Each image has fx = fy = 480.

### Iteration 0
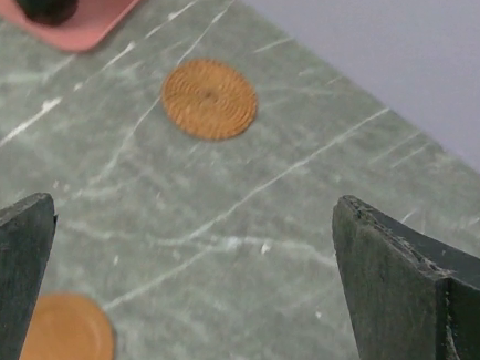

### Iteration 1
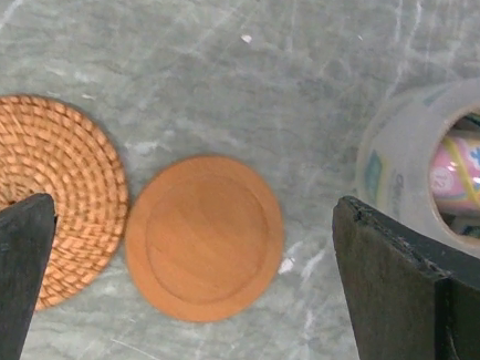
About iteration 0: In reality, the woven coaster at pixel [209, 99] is 10.9 cm wide.
